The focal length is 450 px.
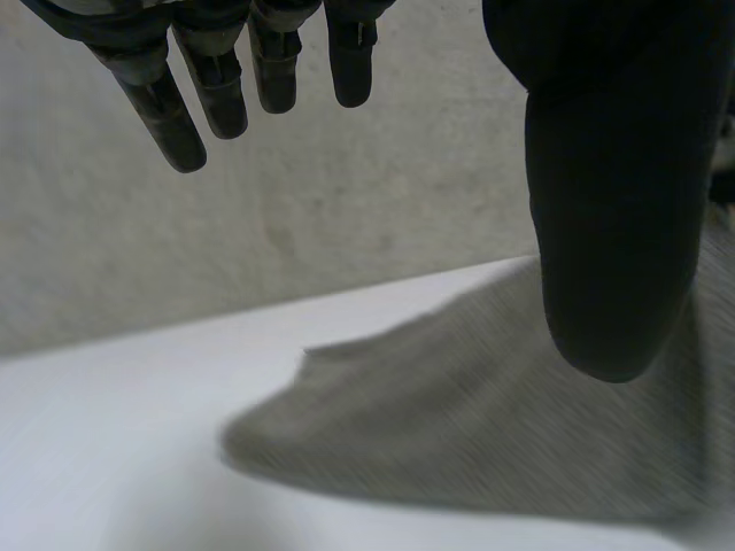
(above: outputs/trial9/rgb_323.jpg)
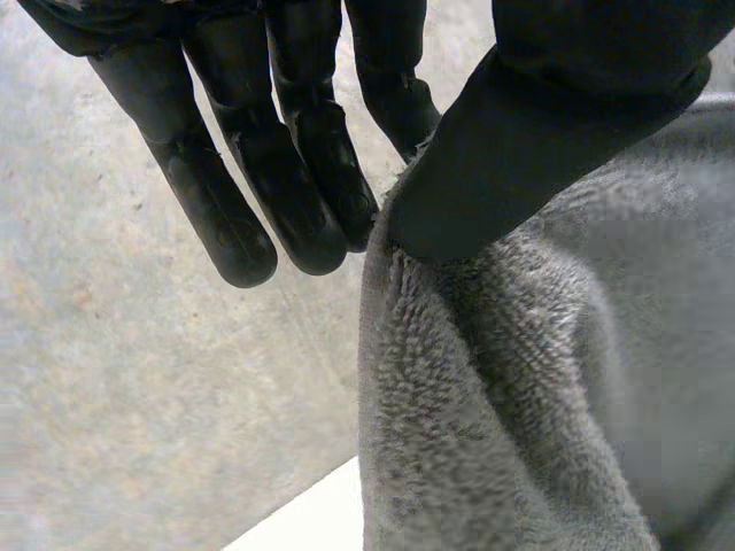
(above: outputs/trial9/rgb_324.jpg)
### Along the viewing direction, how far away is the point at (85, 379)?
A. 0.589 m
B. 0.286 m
A

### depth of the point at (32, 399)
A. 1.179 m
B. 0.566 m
B

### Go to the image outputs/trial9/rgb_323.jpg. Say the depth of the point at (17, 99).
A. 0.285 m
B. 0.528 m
B

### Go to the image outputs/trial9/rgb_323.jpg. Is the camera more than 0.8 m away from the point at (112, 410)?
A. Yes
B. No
B

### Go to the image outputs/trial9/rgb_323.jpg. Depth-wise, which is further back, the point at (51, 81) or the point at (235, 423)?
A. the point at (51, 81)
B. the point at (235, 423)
A

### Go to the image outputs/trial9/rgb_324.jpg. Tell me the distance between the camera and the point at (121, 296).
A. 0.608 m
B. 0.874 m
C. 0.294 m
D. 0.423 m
A

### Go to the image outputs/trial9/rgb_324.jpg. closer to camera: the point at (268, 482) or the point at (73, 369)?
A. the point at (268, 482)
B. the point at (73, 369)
B

